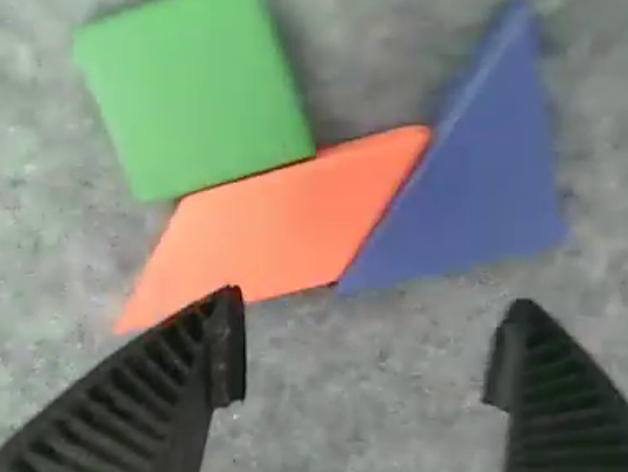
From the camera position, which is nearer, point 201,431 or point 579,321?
point 201,431

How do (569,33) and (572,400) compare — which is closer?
(572,400)

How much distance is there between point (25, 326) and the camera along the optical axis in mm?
166

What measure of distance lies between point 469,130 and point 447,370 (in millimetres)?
61

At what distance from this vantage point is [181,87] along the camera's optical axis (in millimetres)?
134

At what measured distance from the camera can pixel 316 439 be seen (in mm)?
179

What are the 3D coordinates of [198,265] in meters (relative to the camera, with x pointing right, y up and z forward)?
(-0.023, -0.006, 0.148)

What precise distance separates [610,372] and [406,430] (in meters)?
0.048

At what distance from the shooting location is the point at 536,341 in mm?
113

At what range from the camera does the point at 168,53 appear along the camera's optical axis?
0.431 ft

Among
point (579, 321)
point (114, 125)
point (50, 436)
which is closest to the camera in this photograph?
point (50, 436)

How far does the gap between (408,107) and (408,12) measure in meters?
0.019

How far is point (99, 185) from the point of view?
0.153 m

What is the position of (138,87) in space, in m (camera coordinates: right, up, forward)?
(-0.032, 0.027, 0.134)

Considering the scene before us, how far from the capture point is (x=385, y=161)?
0.141 meters

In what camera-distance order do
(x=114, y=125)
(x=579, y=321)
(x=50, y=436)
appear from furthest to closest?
(x=579, y=321) → (x=114, y=125) → (x=50, y=436)

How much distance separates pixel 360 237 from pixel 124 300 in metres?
0.056

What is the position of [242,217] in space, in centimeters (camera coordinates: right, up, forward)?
(-1.4, 0.3, 14.4)

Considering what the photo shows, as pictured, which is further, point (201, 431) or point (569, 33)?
point (569, 33)

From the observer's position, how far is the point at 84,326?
0.547ft

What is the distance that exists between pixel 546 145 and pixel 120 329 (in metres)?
0.093

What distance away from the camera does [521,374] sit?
107 millimetres
